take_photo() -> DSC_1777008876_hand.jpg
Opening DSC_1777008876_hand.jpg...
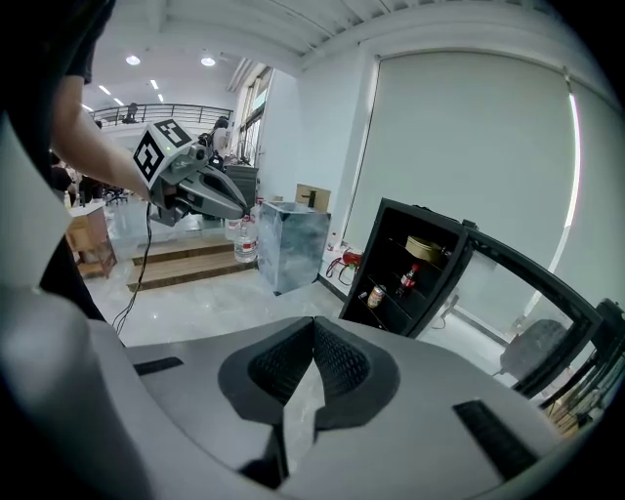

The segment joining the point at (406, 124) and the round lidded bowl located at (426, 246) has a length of 124 centimeters.
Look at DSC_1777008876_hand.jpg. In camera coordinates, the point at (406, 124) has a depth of 95 centimeters.
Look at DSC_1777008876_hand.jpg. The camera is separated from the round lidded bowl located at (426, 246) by 48 centimeters.
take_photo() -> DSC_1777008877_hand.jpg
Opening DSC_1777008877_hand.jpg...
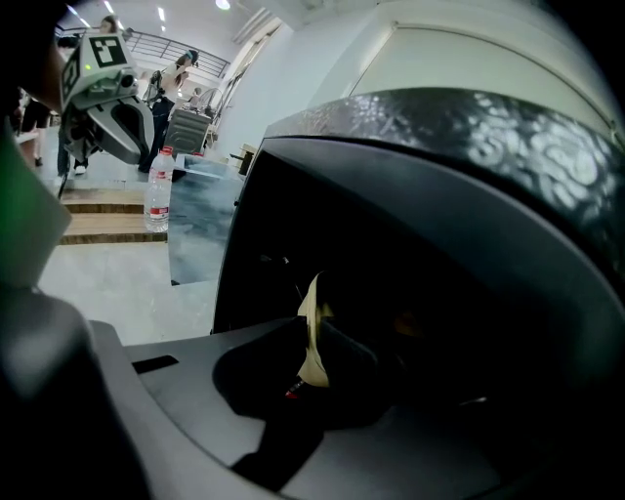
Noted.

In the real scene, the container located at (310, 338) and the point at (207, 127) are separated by 239 centimeters, point to point.
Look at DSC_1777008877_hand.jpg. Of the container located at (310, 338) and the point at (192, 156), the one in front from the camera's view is the container located at (310, 338).
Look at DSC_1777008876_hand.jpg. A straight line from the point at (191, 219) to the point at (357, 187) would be 253 centimeters long.
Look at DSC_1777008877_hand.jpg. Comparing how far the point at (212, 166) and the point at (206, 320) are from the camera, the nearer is the point at (206, 320).
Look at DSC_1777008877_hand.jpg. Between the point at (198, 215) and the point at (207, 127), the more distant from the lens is the point at (207, 127).
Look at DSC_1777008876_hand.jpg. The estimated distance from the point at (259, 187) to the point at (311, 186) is 170 centimeters.
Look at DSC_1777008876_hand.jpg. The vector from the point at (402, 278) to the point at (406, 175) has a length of 97 centimeters.
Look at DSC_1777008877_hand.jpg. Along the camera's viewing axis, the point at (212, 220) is 79 centimeters out.
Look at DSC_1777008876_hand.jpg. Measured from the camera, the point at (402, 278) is 60 centimeters away.
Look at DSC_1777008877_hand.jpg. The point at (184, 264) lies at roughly 81 centimeters from the camera.
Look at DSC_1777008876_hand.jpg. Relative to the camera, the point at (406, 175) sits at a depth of 107 centimeters.
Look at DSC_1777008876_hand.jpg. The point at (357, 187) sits 145 centimeters from the camera.
